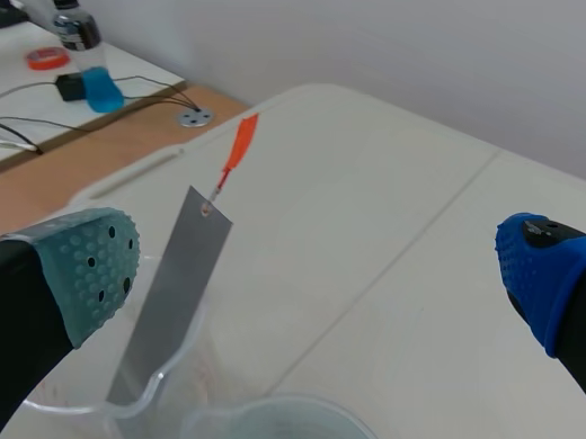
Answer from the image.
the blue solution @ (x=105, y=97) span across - 6.1 cm
